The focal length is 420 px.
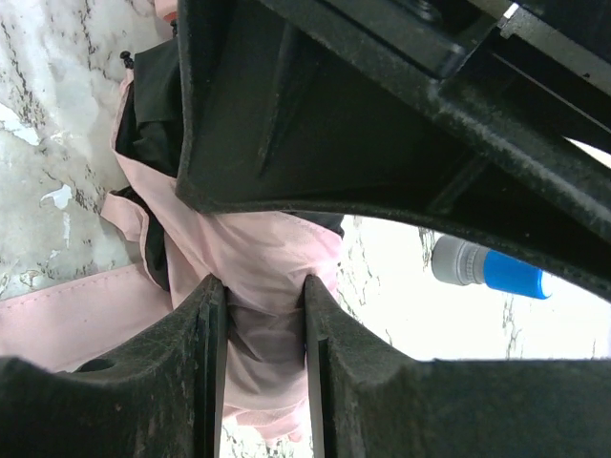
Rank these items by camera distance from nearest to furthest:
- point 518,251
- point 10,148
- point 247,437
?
point 518,251 < point 10,148 < point 247,437

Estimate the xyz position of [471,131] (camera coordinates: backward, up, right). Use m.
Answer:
(-0.063, 0.015, 0.024)

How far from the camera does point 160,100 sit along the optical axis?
0.121m

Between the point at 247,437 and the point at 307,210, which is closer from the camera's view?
the point at 307,210

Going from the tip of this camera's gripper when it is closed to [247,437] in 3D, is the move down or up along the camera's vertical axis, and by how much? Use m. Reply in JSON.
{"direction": "down", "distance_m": 0.079}

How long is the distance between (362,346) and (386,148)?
40mm

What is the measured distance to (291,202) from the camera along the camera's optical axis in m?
0.103

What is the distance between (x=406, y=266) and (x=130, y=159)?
17.9cm

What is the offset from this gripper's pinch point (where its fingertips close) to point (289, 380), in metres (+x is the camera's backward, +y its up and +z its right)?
(0.009, -0.032, 0.009)

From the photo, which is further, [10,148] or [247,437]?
[247,437]

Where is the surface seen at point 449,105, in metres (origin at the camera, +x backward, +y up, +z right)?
(-0.062, 0.018, 0.021)

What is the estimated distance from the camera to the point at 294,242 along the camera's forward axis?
0.131 m

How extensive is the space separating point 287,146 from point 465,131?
0.144ft

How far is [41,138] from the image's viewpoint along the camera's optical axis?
0.424ft

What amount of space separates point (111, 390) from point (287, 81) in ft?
0.207

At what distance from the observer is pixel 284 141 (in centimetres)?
9.6

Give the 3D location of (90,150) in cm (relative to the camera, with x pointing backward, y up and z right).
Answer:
(-13.9, 2.7, -7.5)

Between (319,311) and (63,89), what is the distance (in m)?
0.111

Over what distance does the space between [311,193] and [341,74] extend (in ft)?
0.095

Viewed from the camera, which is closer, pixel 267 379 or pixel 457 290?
pixel 267 379

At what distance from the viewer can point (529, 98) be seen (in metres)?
0.116

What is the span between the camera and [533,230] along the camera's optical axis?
0.074 meters

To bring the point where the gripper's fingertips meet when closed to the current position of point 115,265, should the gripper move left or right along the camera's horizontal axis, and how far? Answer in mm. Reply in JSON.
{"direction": "left", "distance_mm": 55}

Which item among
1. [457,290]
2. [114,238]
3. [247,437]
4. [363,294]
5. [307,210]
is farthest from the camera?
[457,290]

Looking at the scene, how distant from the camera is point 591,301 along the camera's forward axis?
1.549 feet

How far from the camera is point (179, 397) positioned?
67mm

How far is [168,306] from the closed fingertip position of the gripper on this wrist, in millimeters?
44
